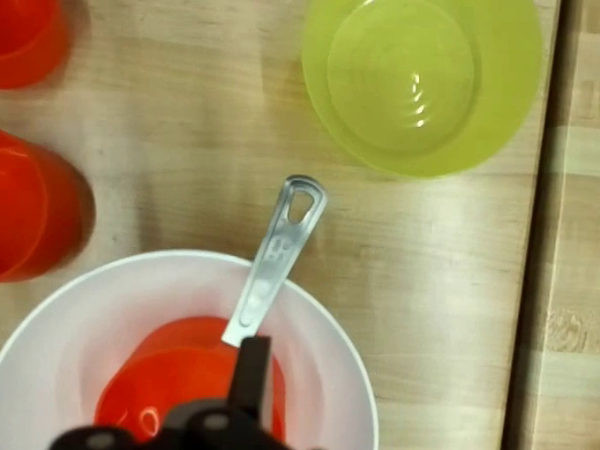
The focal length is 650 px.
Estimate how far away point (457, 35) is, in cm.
35.7
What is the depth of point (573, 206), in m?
0.377
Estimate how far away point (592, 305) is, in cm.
38.5
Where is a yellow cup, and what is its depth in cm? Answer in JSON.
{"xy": [421, 52], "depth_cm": 35.5}
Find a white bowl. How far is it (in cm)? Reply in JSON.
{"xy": [71, 343], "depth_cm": 30.5}
